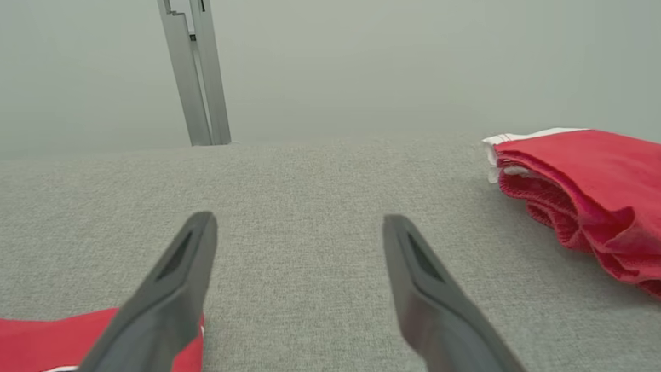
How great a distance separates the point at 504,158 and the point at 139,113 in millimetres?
632

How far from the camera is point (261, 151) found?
0.438 m

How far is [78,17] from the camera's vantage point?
2.090 feet

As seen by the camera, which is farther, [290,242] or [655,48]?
[655,48]

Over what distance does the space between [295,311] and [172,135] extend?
0.598m

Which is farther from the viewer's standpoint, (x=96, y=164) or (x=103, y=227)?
(x=96, y=164)

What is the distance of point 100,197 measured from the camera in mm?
352

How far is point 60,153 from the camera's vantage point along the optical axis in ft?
2.443

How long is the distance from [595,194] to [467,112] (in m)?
0.566

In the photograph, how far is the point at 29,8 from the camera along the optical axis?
0.621m

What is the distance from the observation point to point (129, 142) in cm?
74.5

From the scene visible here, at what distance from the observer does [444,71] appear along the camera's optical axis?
2.434 ft

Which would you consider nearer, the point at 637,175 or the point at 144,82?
the point at 637,175

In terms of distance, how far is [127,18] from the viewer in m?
0.647

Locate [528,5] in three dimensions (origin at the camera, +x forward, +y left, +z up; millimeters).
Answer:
(705, -316, 289)

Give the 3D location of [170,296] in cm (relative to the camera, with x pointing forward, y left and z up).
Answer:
(7.4, 2.9, -2.0)

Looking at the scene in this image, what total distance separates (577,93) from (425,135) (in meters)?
0.483

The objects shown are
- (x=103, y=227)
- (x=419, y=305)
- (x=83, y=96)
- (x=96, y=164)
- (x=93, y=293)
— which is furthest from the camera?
(x=83, y=96)

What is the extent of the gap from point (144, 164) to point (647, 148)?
0.428 m

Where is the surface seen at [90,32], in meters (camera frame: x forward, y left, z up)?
(0.650, 0.392, 0.252)

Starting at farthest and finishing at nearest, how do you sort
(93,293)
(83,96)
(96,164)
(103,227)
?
(83,96)
(96,164)
(103,227)
(93,293)

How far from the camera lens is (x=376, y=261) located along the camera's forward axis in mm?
276

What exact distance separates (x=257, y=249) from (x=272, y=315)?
0.192 feet
